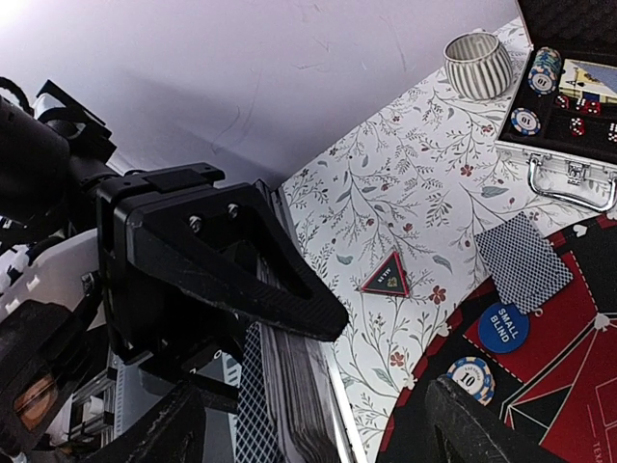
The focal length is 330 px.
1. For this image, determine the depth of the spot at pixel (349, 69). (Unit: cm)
55.3 centimeters
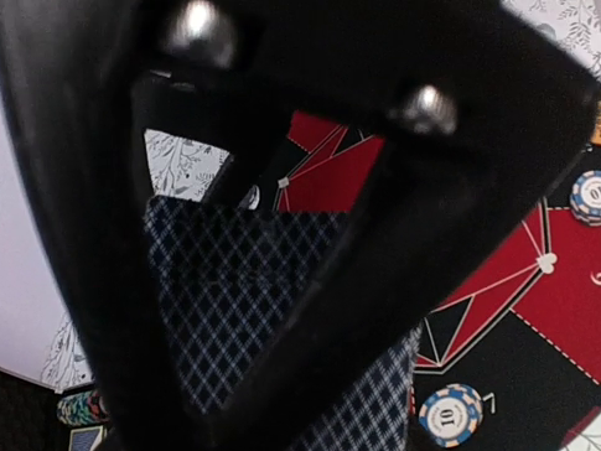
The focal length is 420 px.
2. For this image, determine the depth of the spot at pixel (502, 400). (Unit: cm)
25.6 centimeters
